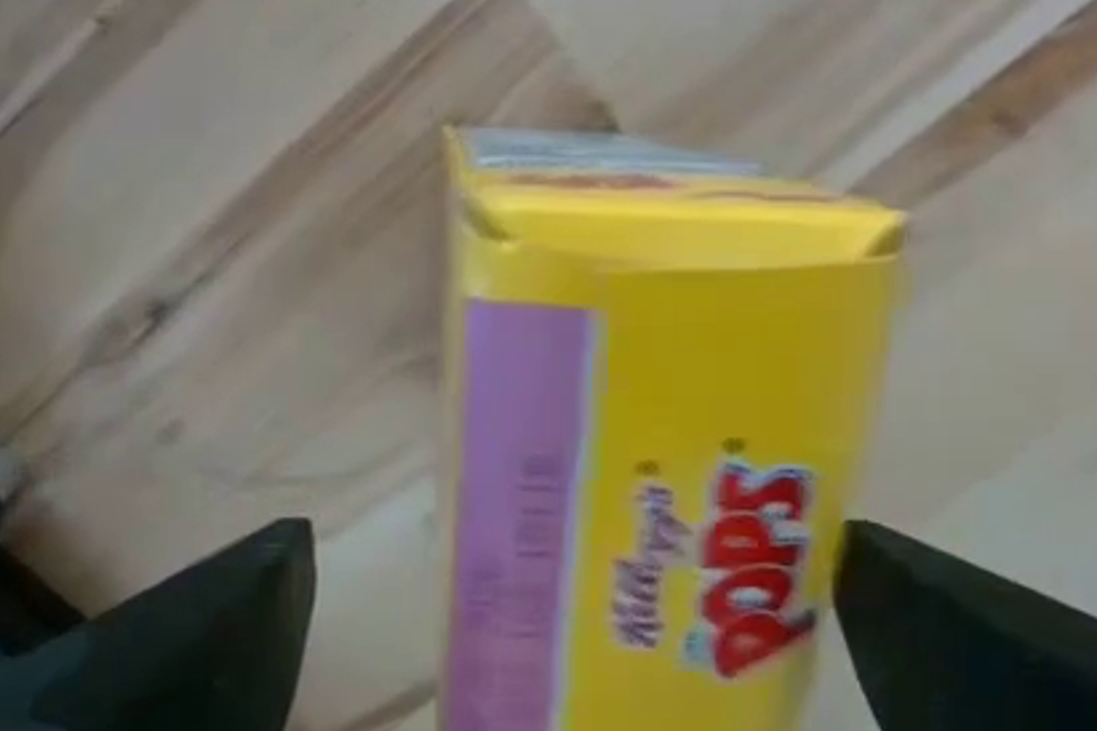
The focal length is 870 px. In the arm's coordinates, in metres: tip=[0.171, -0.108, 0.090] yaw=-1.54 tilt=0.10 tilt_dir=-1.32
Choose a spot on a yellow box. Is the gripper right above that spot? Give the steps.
Yellow box: pixel (671, 284)
Spot straight below the gripper: (587, 564)
Error right in the picture ≈ 0.004 m
Error up in the picture ≈ 0.039 m
Picture right, in the arm's axes = (cos(yaw), sin(yaw)) = (cos(-1.54), sin(-1.54)) = (0.031, -1.000)
Picture up, in the arm's axes = (-sin(yaw), cos(yaw)) = (1.000, 0.031)
Move = error right × picture right + error up × picture up = 0.004 × (0.031, -1.000) + 0.039 × (1.000, 0.031) = (0.039, -0.003) m
New position = tip + move = (0.171, -0.108) + (0.039, -0.003) = (0.210, -0.111) m
Distance to move = √(0.039² + (-0.003)²) = 0.039 m
Lined up (within 0.02 m)? 0.039 ≥ 0.02, so no
